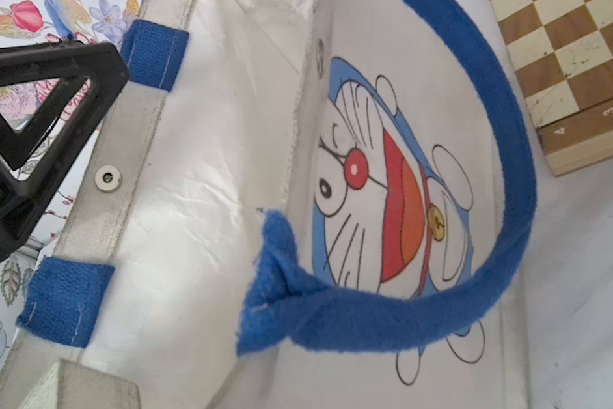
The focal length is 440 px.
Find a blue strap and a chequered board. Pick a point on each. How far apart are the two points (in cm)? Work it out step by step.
Blue strap: pixel (155, 46), depth ~ 26.0 cm
Chequered board: pixel (610, 14), depth ~ 27.8 cm
Offset across the image ~ 28.7 cm
Depth offset = 27.8 - 26.0 = 1.8 cm
Total distance = sqrt(offset across the image**2 + depth offset**2) = sqrt(28.7**2 + 1.8**2) = 28.8 cm
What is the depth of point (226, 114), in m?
0.27
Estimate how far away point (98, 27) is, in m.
0.58
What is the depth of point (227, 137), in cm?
26.8
